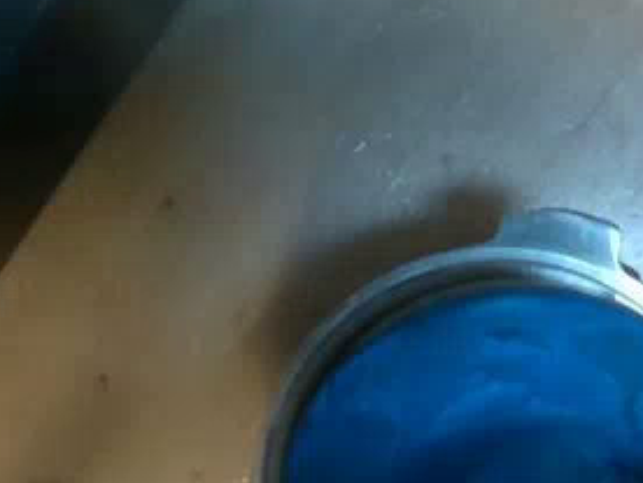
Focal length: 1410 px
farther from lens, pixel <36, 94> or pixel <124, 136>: pixel <124, 136>
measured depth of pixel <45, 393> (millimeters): 206
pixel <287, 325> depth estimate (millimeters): 205
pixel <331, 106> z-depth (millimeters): 204
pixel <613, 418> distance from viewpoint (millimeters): 133
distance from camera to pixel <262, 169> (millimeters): 205
